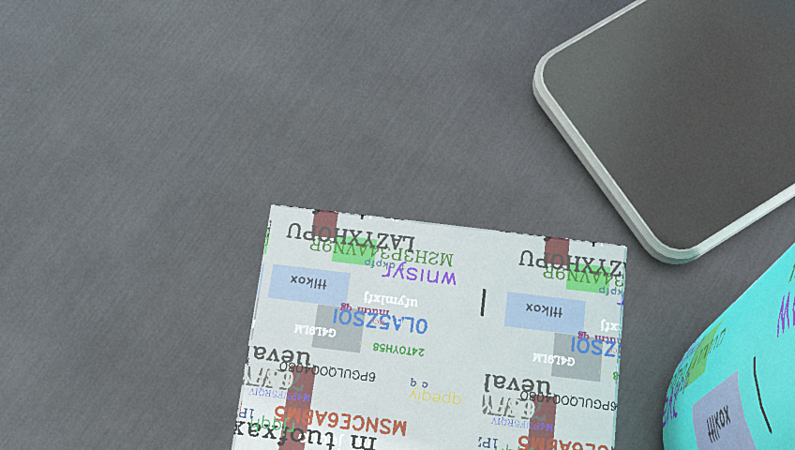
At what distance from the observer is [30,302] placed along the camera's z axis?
322mm

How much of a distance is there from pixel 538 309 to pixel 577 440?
0.032 meters

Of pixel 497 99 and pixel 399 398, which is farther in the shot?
pixel 497 99

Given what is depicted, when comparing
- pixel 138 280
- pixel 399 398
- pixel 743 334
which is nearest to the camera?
pixel 743 334

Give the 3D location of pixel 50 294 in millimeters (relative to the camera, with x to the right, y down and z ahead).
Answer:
(-90, 18, 323)

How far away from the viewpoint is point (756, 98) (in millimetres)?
333

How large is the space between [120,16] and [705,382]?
0.190 metres

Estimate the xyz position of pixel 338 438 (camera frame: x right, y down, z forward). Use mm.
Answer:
(-13, 49, 285)

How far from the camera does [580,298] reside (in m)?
0.296

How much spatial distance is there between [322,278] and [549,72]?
8.9cm

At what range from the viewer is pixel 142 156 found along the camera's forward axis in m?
0.335

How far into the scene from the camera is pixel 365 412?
0.941 feet

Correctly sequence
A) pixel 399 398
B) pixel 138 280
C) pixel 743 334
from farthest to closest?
pixel 138 280, pixel 399 398, pixel 743 334

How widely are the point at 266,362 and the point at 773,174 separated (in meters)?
0.142

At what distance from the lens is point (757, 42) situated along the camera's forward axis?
0.339m

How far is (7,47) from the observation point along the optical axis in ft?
1.133

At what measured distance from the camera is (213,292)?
323mm

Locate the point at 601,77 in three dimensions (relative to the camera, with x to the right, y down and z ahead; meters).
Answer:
(0.055, -0.040, 0.335)

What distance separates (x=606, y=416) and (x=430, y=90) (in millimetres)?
106

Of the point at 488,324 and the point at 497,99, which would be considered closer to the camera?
the point at 488,324

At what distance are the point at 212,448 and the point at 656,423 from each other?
112 millimetres

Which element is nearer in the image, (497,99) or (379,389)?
(379,389)

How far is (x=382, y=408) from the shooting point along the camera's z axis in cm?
28.7
